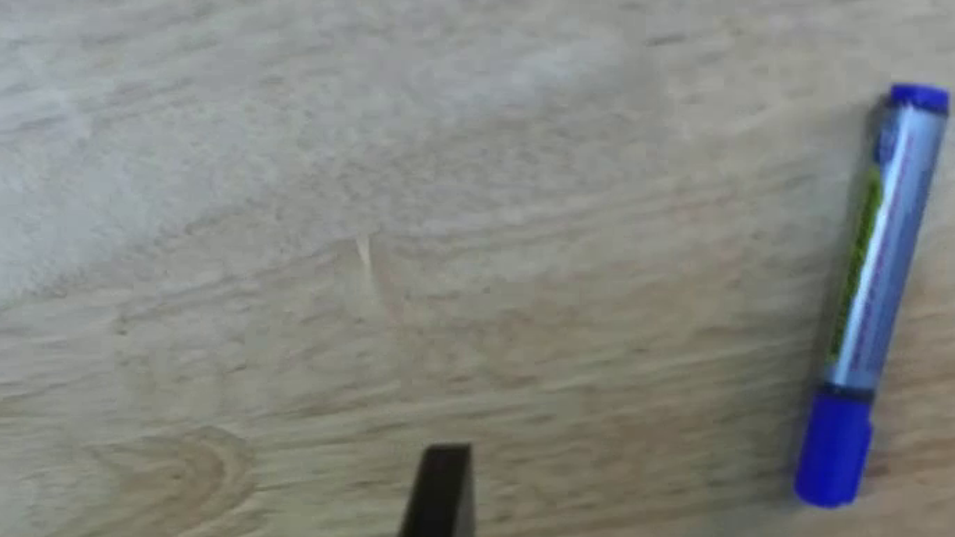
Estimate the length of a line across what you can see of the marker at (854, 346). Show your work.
Real span ≈ 12.6 cm
Opposite edges: (817, 505), (916, 86)
Span in pixels = √((916 − 817)² + (505 − 86)²) = 431 px
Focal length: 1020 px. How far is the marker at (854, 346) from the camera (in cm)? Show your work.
Depth = focal length × real span / span in pixels = 1020 × 12.6 / 431 = 29.8 cm
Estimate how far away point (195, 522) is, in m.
0.344
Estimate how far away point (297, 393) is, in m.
0.332
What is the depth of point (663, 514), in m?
0.333
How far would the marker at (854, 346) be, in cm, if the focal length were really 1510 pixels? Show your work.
Depth = focal length × real span / span in pixels = 1510 × 12.6 / 431 = 44.1 cm
